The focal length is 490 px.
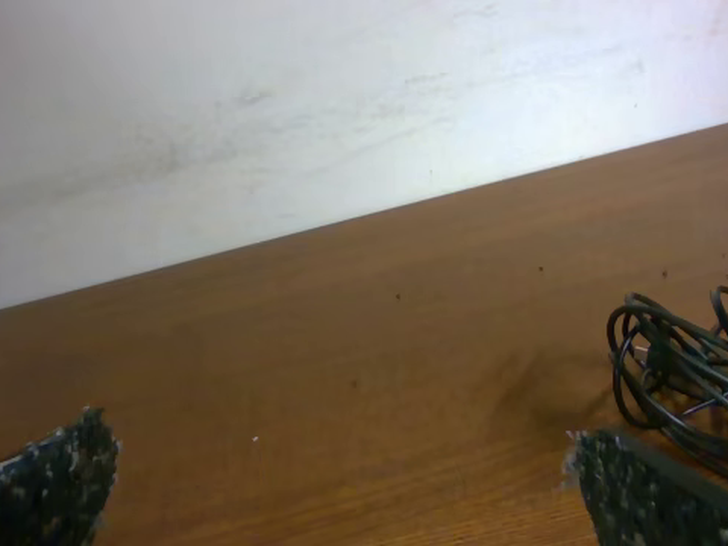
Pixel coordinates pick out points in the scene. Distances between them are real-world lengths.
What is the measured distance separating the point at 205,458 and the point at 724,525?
1.069 ft

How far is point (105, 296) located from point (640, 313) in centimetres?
57.4

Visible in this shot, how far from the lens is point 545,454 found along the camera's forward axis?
28.2 centimetres

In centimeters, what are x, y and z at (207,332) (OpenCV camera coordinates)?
(-15.2, 5.8, 47.4)

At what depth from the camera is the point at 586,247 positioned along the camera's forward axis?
45.6 cm

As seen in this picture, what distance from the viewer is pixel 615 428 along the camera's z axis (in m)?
0.287

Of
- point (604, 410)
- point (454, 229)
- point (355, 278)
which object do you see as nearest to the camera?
point (604, 410)

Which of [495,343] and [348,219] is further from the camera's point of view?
[348,219]

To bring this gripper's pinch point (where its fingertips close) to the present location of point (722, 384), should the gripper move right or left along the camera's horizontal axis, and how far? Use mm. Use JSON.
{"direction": "right", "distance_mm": 184}

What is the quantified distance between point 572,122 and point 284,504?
54.9cm

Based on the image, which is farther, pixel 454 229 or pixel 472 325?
pixel 454 229

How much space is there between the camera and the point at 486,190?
0.617 metres

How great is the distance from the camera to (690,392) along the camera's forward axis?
29.1cm

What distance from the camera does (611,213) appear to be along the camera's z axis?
1.642ft

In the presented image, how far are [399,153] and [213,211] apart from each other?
24.3 cm

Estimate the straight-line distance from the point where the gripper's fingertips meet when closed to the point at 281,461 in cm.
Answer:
24.6

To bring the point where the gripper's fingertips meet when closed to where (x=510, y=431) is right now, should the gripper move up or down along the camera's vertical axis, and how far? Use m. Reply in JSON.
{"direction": "down", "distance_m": 0.063}

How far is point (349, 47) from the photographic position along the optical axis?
21.37 inches

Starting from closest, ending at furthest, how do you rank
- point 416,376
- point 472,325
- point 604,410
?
point 604,410 < point 416,376 < point 472,325

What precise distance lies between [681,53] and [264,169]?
517 mm

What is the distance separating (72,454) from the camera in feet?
0.265

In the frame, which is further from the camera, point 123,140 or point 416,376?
point 123,140

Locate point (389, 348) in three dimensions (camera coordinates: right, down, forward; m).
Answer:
(0.020, 0.060, 0.394)

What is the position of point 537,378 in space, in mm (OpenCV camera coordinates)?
(117, 71, 333)

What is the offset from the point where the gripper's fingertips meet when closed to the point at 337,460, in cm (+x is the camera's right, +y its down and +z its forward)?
(-1.5, 8.4, 21.5)

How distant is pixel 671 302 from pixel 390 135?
0.354 metres

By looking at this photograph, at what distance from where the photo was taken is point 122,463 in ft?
1.140
